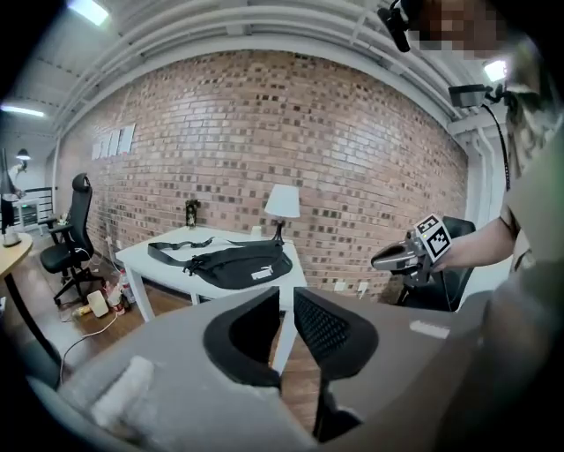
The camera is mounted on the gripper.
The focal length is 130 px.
(1) nearer the camera? the point at (249, 131) or the point at (337, 339)
Solution: The point at (337, 339)
(2) Let me know the depth of the white lamp at (282, 200). I need it in cm. No need to be exact. Say it as you would aloud.
Solution: Seventy-two centimetres
